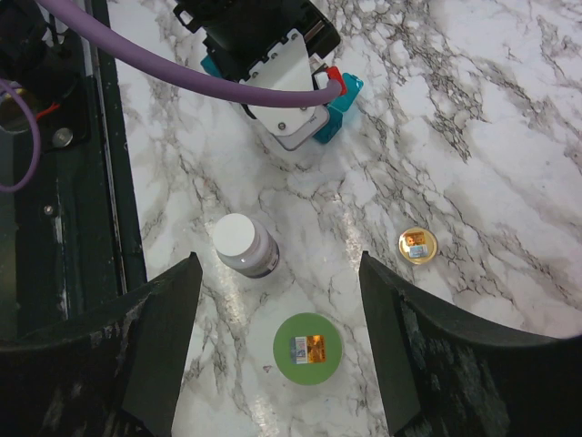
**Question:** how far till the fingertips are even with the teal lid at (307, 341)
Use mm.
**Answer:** 16 millimetres

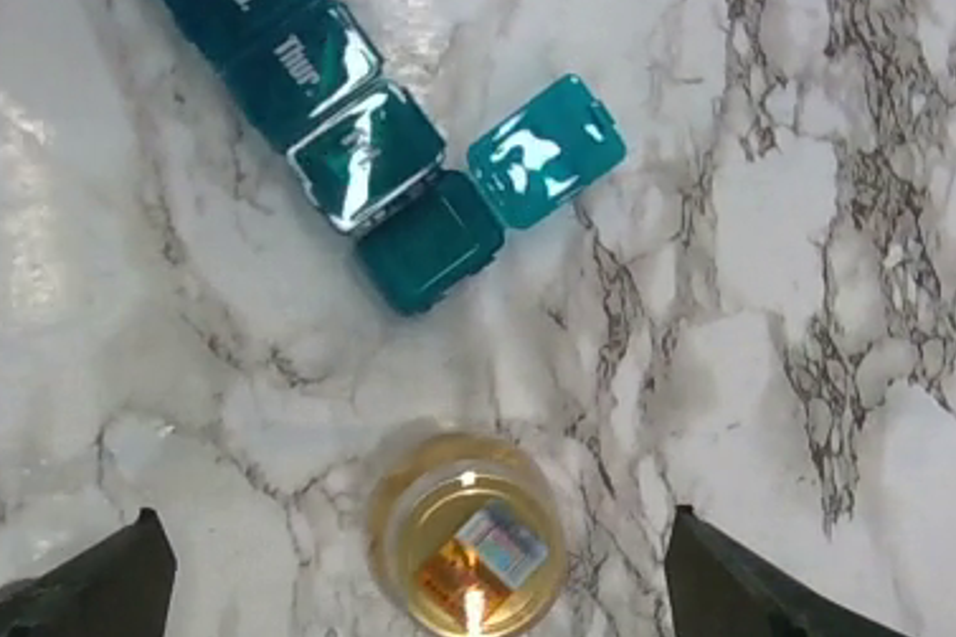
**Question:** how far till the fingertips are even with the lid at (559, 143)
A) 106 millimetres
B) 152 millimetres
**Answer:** B

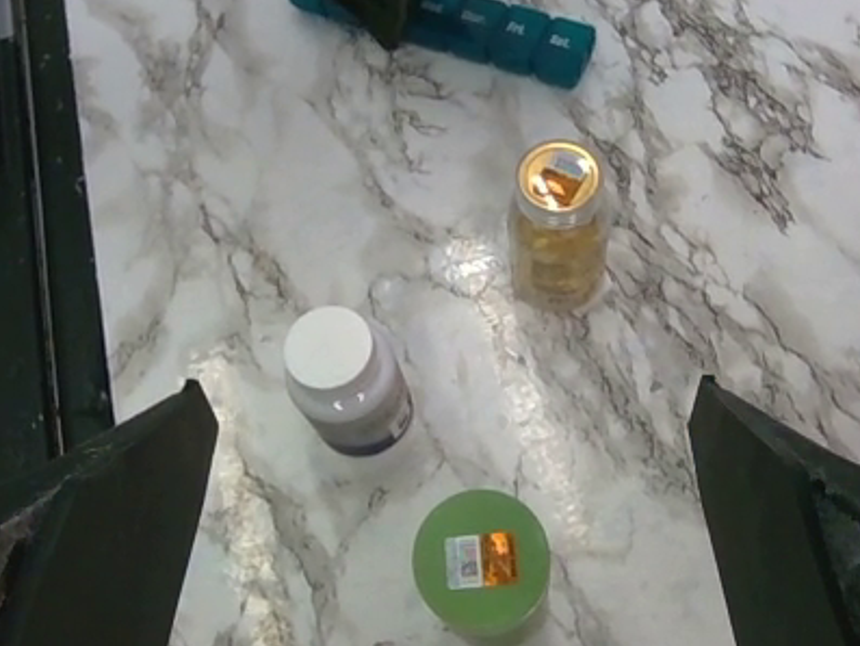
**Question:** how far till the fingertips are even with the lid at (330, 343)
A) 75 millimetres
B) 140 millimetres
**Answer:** B

